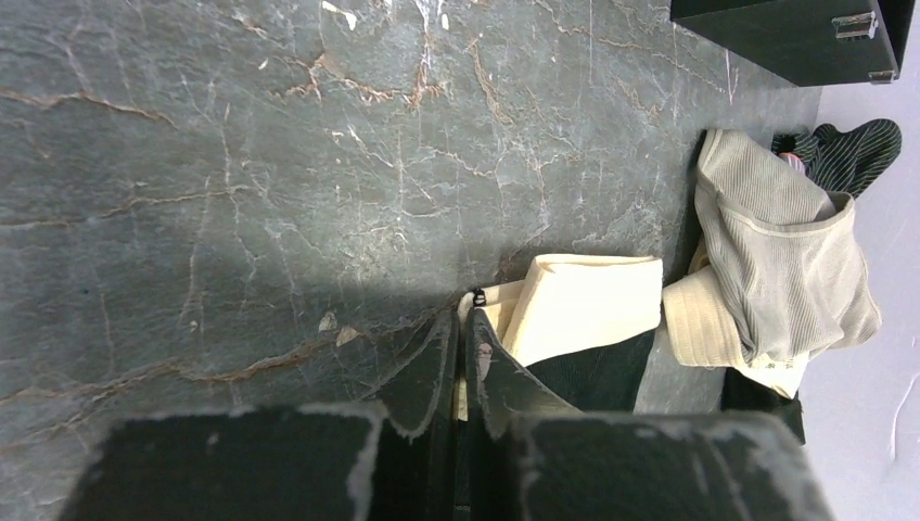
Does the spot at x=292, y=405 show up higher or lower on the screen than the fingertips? In the photo, the spot at x=292, y=405 appears lower than the fingertips.
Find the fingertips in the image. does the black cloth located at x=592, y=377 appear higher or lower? In the image, the black cloth located at x=592, y=377 appears lower than the fingertips.
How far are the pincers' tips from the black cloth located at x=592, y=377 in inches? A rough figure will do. I'd put it at 4 in.
